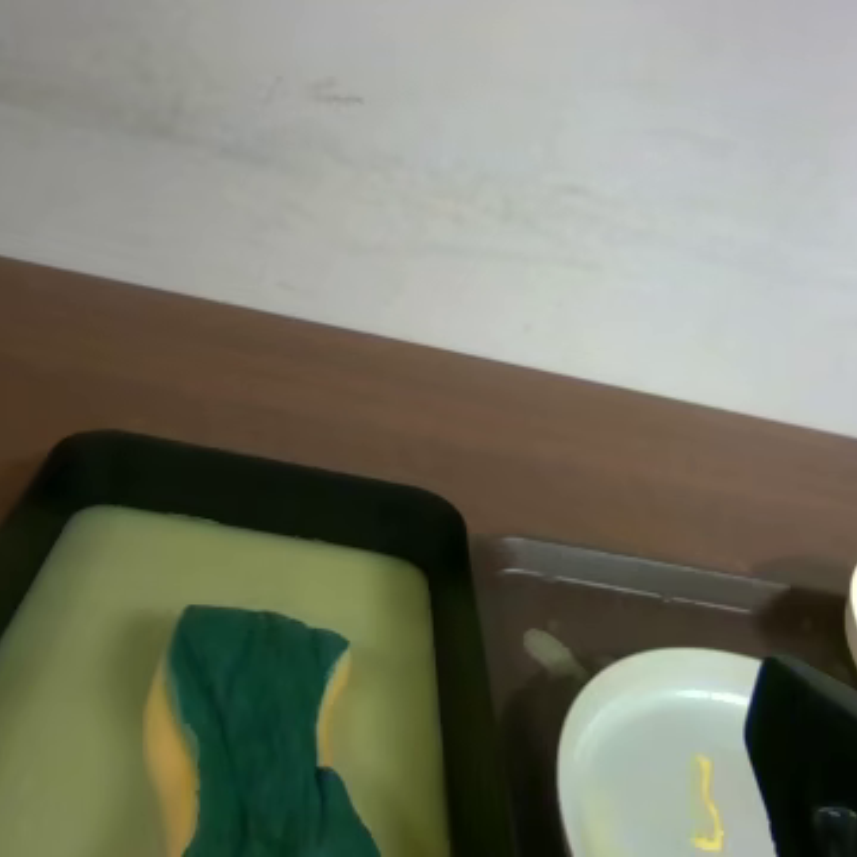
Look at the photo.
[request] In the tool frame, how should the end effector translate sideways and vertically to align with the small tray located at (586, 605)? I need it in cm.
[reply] right: 10.8 cm / down: 17.9 cm
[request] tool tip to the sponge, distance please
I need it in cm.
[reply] 18.5 cm
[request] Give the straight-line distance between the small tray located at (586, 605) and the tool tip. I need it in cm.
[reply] 32.0 cm
